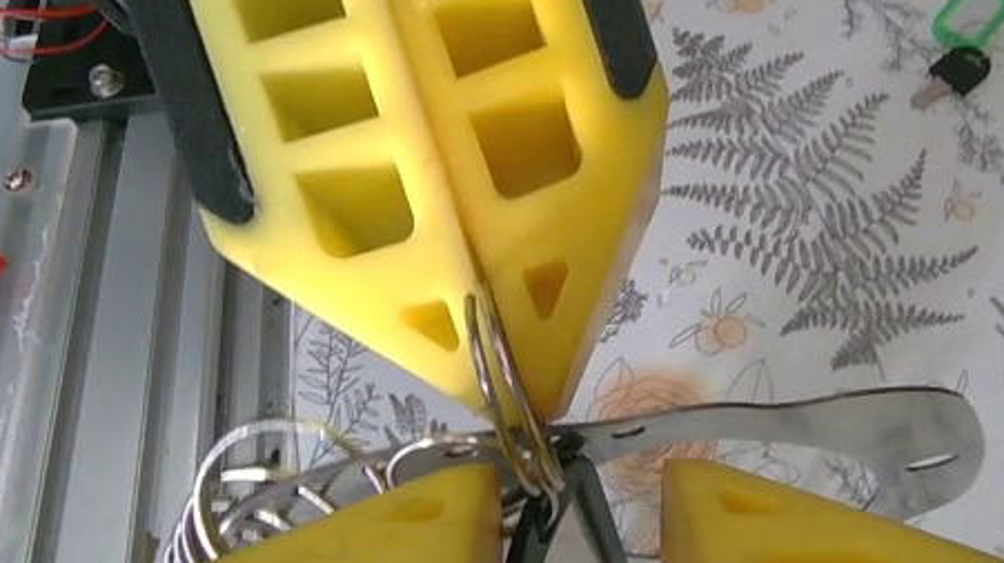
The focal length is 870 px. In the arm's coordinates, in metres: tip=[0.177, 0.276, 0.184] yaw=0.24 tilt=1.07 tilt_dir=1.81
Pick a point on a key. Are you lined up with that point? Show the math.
Key: pixel (962, 67)
Where the gripper would land if it went straight down: (583, 518)
Gap right in the image ≈ 0.156 m
Gap up in the image ≈ 0.208 m
Image right, in the arm's axes = (cos(yaw), sin(yaw)) = (cos(0.24), sin(0.24)) = (0.971, 0.238)
Image up, in the arm's axes = (-sin(yaw), cos(yaw)) = (-0.238, 0.971)
Move = gap right × image right + gap up × image up = 0.156 × (0.971, 0.238) + 0.208 × (-0.238, 0.971) = (0.102, 0.239) m
Goal = tip + move = (0.177, 0.276) + (0.102, 0.239) = (0.279, 0.515) m
Distance to move = √(0.102² + 0.239²) = 0.260 m
Lined up (within 0.02 m)? 0.260 ≥ 0.02, so no
